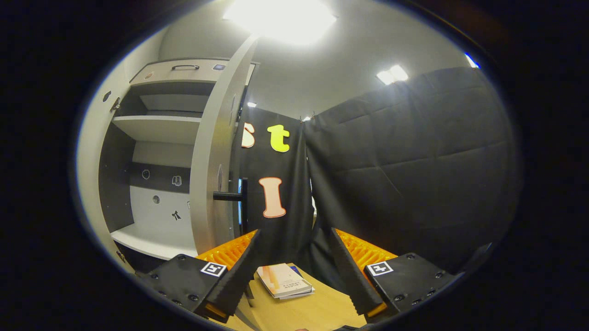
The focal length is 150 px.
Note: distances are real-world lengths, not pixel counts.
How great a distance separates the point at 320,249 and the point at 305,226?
0.232 metres

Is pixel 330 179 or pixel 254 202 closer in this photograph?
pixel 254 202

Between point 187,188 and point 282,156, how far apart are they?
2.217 ft

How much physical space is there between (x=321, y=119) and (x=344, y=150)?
1.305ft

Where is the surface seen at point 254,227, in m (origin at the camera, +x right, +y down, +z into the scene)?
(-0.241, 0.398, 0.779)

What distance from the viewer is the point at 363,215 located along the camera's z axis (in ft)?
2.341

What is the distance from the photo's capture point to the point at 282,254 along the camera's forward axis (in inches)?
32.94

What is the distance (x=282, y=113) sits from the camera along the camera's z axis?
3.984ft

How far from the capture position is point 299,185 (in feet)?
3.419

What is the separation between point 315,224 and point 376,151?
72.5cm

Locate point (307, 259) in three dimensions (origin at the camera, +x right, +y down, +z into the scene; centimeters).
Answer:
(9.6, 80.3, 92.4)

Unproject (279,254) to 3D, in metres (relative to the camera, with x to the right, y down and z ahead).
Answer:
(-0.106, 0.660, 0.823)

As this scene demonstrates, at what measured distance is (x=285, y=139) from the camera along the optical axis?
1.094 metres

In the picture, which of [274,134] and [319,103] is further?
[319,103]

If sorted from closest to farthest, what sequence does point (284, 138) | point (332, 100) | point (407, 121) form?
point (407, 121) → point (284, 138) → point (332, 100)

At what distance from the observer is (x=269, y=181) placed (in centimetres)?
91.6

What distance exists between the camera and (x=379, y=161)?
26.97 inches

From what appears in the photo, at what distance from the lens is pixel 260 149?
936 millimetres

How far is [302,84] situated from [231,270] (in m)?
1.605

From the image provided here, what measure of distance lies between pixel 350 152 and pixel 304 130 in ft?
1.732

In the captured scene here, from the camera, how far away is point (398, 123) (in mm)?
623

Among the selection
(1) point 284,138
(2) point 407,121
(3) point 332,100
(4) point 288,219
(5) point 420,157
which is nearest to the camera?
(5) point 420,157

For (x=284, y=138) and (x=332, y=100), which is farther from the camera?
(x=332, y=100)
